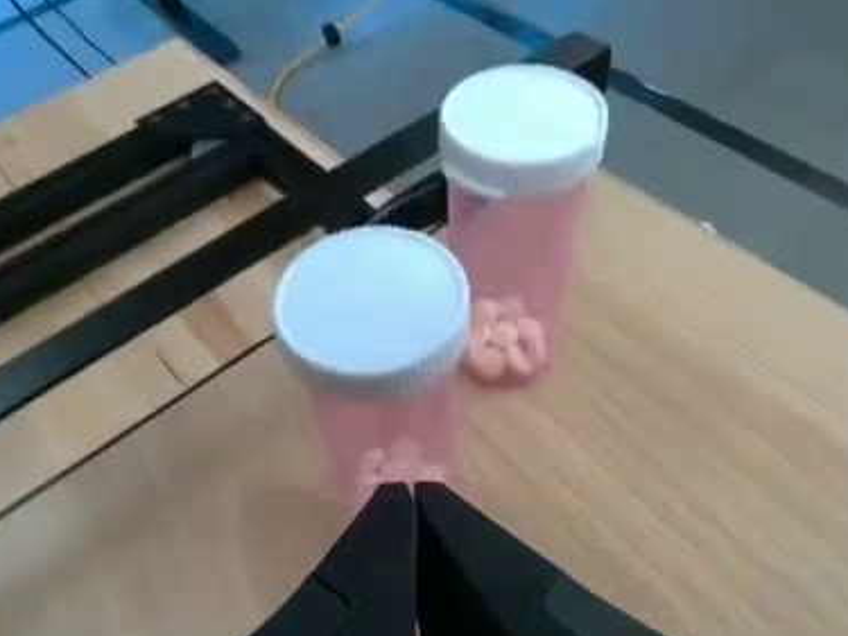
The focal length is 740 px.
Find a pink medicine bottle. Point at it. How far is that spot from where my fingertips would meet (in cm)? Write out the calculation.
Where the fingertips would meet: pixel (422, 510), depth ≈ 10.9 cm
Pink medicine bottle: pixel (525, 112), depth ≈ 11.4 cm
Forward = object depth - fingertip depth = 11.4 - 10.9 = 0.5 cm
Right of the fingertips ≈ 1.7 cm
Down from the fingertips ≈ -6.1 cm
Straight-line distance = √(forward² + right² + down²) = √(0.5² + 1.7² + (-6.1)²) = 6.4 cm
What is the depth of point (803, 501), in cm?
13.6
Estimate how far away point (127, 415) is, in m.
0.35
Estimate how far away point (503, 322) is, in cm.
15.1
